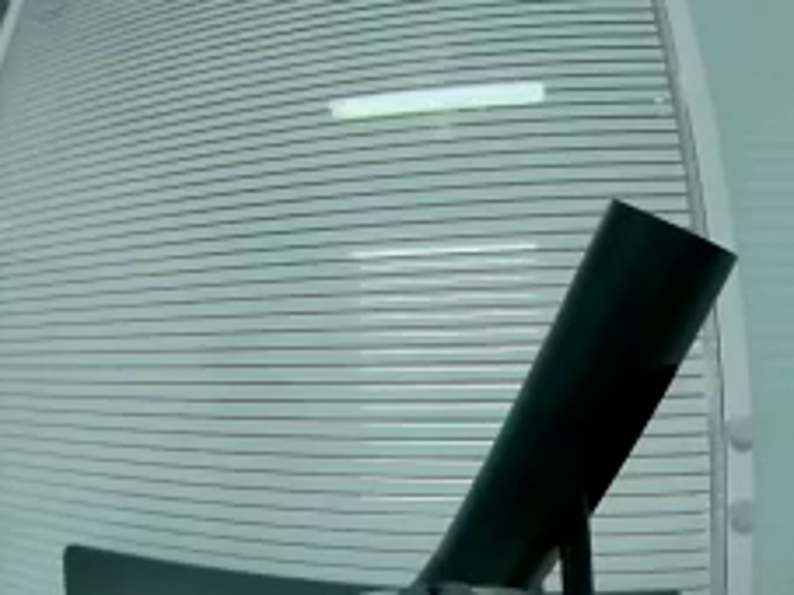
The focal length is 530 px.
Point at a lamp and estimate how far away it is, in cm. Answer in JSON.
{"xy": [596, 386], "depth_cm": 16.0}
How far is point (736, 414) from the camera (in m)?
0.550
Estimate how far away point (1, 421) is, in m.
0.711
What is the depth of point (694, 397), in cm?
57.4
